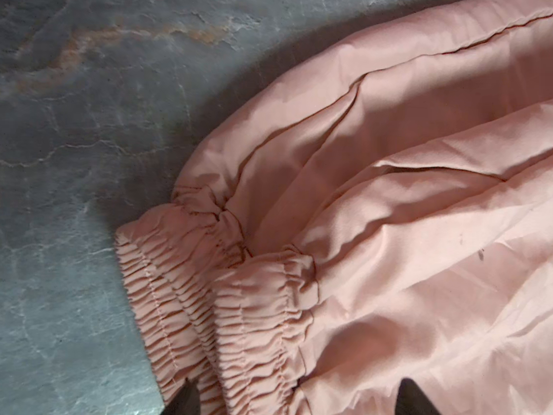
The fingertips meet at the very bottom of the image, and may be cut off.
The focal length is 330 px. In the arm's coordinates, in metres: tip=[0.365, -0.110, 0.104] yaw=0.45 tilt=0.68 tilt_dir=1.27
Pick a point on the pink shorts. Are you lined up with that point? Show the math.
Pink shorts: at (443, 223)
Spot straight below the gripper: (244, 350)
Offset right in the picture: about 0.096 m
Offset up in the picture: about 0.046 m
Picture right, in the arm's axes = (cos(yaw), sin(yaw)) = (cos(0.45), sin(0.45)) = (0.900, 0.435)
Picture up, in the arm's axes = (-sin(yaw), cos(yaw)) = (-0.435, 0.900)
Move = offset right * picture right + offset up * picture up = 0.096 * (0.900, 0.435) + 0.046 * (-0.435, 0.900) = (0.066, 0.083) m
Goal = tip + move = (0.365, -0.110) + (0.066, 0.083) = (0.431, -0.027) m
Length of the move = sqrt(0.066^2 + 0.083^2) = 0.106 m
Lined up (within 0.02 m)? 0.106 >= 0.02, so no
